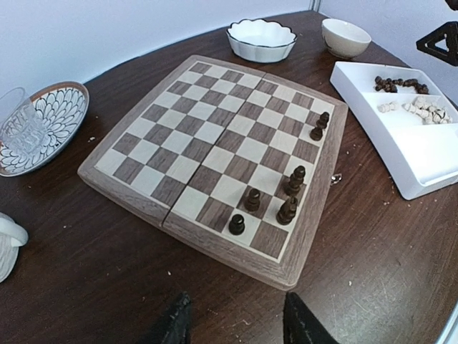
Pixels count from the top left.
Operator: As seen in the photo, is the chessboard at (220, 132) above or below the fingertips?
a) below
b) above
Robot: b) above
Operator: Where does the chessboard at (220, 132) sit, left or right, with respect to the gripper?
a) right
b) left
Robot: b) left
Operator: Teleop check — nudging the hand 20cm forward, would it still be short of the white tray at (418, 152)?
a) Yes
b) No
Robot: a) Yes
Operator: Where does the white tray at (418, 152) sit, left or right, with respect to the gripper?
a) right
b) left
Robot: a) right
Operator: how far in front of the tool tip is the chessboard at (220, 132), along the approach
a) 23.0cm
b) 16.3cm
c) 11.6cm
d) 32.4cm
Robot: a) 23.0cm
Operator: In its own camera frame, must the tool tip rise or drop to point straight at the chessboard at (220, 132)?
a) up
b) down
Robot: a) up
